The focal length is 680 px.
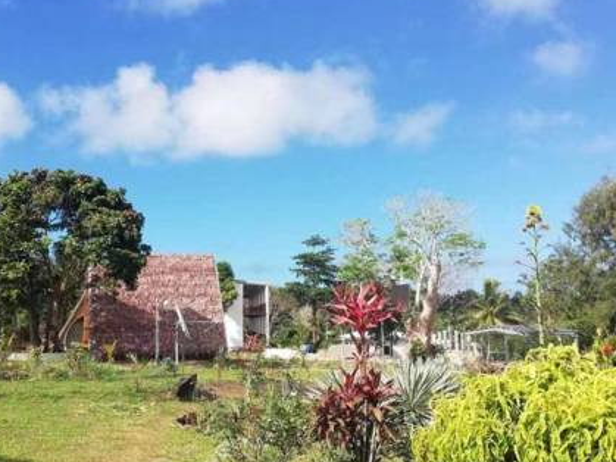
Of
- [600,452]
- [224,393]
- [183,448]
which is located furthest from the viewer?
[224,393]

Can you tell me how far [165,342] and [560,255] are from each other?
25.4m

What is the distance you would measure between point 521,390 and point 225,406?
6.79 m

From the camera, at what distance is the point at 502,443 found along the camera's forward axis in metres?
3.38

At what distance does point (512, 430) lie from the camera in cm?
338

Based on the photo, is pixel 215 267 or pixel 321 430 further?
pixel 215 267

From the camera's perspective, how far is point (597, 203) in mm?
43619

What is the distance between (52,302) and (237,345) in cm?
2117

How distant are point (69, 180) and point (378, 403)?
81.5 feet

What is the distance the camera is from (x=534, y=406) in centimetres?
327

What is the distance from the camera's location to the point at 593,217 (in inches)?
1716

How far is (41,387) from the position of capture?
15751 mm

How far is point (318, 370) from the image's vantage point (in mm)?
23549

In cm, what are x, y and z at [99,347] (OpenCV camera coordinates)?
(-931, 522, 2982)

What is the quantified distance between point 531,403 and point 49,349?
28506 mm

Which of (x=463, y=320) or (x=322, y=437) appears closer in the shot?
(x=322, y=437)

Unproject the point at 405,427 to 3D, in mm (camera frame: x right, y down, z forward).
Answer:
(925, 1883, 6593)

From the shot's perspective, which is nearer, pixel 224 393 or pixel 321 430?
pixel 321 430

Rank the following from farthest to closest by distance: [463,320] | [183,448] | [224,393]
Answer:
[463,320]
[224,393]
[183,448]

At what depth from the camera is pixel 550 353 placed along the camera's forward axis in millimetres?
3844

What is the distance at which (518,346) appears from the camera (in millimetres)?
35906

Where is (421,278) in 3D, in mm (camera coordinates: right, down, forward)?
(7494, 3200, 46062)

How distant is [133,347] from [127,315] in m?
1.62
